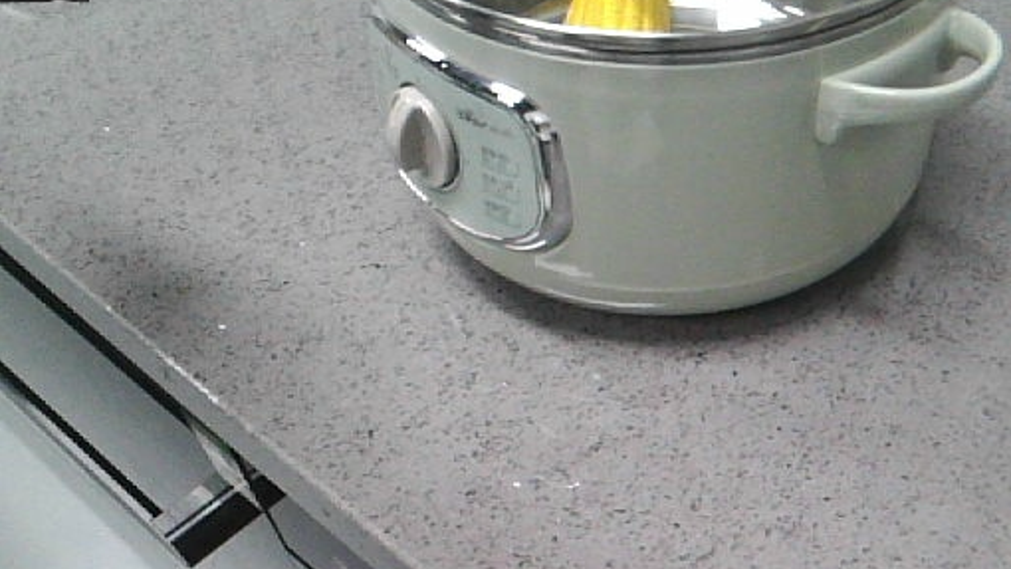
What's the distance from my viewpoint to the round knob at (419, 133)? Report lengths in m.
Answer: Approximately 0.370 m
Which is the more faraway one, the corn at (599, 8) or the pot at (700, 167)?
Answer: The corn
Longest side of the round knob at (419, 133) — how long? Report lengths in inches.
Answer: Approximately 1.5 in
